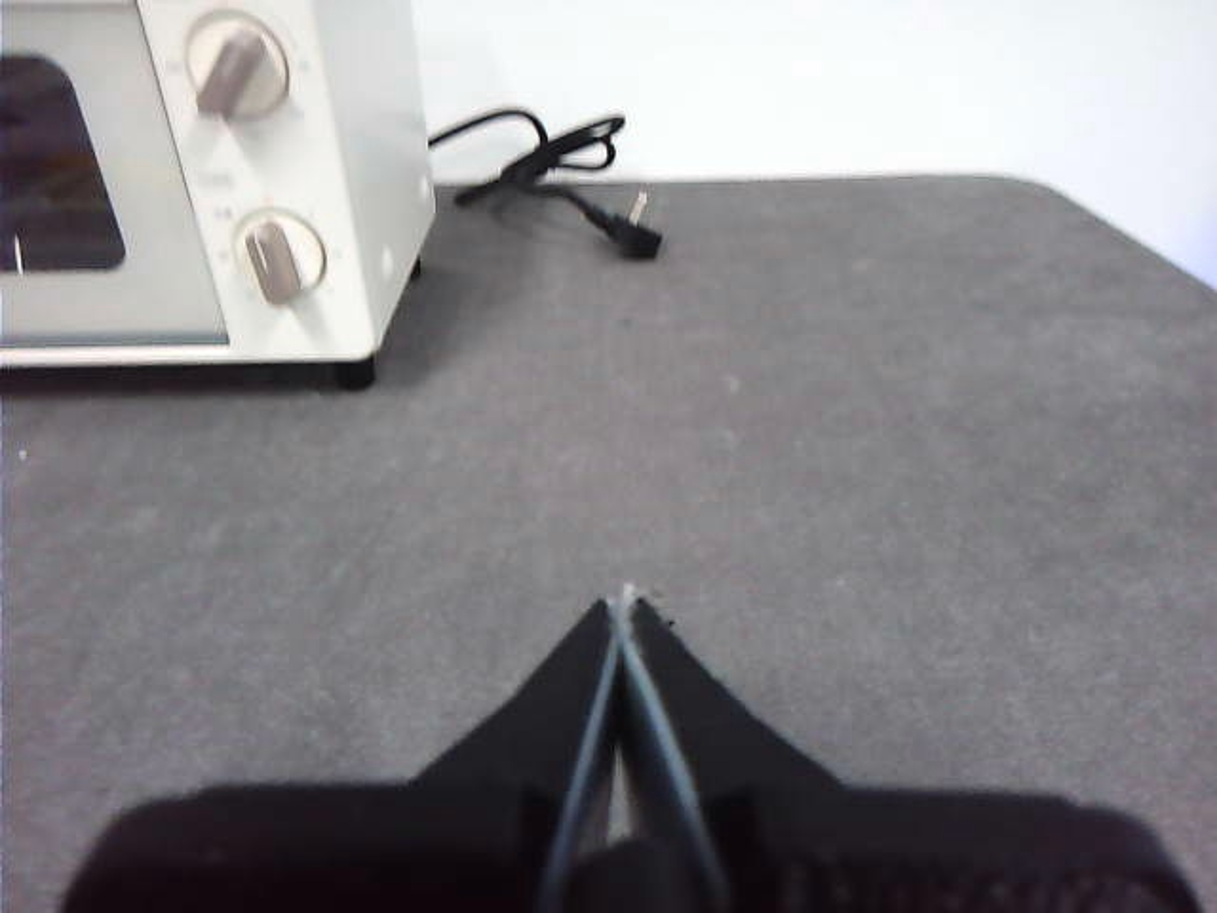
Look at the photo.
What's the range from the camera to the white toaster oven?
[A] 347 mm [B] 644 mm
A
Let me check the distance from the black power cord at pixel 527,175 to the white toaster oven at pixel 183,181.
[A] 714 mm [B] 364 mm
B
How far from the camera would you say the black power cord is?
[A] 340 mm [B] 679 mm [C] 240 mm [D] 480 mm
B
